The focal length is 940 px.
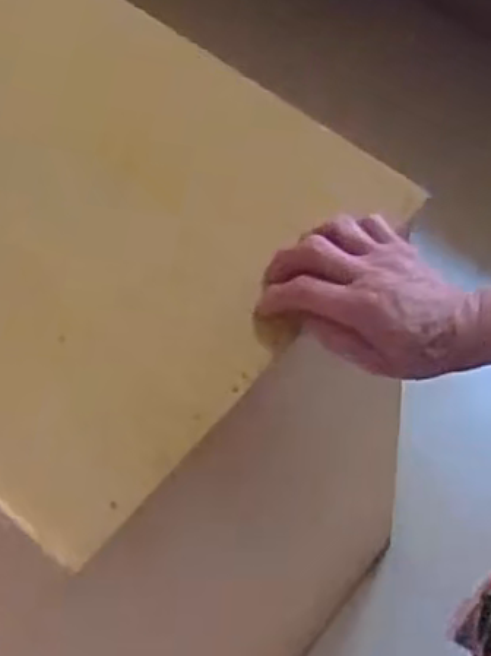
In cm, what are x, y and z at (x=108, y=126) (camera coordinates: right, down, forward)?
(-12.0, -17.6, 81.1)

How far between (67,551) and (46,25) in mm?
433

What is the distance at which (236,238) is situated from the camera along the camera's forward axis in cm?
87.2

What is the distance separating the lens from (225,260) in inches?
34.50

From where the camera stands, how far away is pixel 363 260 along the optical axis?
23.17 inches

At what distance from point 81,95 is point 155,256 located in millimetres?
161

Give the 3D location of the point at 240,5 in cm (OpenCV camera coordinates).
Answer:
(-0.9, -45.7, 128.3)

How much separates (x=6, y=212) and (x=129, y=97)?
0.477 feet

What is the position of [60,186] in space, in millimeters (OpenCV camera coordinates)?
(-162, -125, 825)

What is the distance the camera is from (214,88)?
2.650ft

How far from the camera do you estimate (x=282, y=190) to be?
865 millimetres

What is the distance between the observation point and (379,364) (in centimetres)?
59.0

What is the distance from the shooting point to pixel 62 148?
81.1 cm

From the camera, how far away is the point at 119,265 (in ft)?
2.808

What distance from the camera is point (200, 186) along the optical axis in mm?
850

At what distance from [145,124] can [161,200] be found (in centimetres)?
7.2
